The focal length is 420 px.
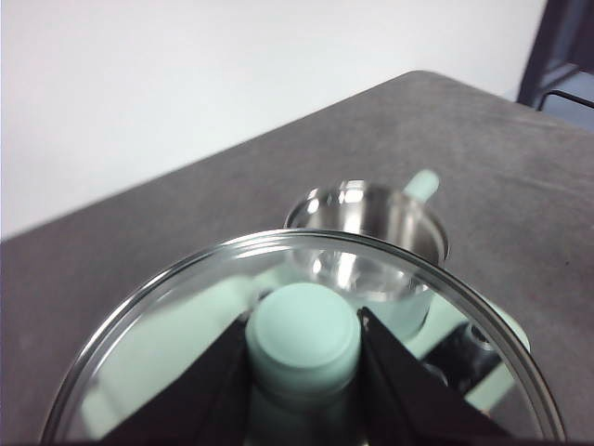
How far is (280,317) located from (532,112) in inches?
36.59

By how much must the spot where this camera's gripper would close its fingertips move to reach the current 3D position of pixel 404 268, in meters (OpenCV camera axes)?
(0.043, -0.010, 0.061)

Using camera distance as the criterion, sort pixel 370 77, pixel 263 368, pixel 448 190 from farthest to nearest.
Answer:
pixel 370 77 > pixel 448 190 > pixel 263 368

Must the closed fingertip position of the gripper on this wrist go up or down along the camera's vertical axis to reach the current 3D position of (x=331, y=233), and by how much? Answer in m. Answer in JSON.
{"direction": "up", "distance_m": 0.025}

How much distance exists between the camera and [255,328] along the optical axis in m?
0.103

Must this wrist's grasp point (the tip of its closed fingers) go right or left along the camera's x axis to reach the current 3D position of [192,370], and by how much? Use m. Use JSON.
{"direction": "left", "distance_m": 0.024}

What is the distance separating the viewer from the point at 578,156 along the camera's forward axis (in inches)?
29.68

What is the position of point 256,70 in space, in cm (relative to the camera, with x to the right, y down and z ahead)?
(-8.1, -26.1, 72.0)

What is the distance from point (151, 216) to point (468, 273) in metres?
0.450

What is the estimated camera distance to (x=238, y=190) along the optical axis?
672 mm

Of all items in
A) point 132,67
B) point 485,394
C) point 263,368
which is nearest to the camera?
point 263,368

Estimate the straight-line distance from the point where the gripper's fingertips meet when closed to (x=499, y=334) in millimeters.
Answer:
77

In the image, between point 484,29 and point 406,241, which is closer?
point 406,241

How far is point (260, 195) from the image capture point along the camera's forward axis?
661mm

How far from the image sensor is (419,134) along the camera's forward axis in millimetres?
803

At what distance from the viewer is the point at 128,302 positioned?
163 millimetres

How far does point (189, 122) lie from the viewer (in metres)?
0.687

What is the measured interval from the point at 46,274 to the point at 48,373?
0.149m

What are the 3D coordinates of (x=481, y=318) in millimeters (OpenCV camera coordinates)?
(67, 36, 161)

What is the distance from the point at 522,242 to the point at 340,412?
573mm

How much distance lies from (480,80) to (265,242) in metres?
1.286

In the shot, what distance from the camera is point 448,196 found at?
0.667 m

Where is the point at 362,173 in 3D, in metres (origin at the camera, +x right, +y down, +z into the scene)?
(0.098, -0.085, 0.710)

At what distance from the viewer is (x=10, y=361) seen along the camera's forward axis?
44.9cm

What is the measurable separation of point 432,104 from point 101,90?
63.4 centimetres

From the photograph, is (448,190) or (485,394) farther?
(448,190)

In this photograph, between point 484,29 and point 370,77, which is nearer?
point 370,77
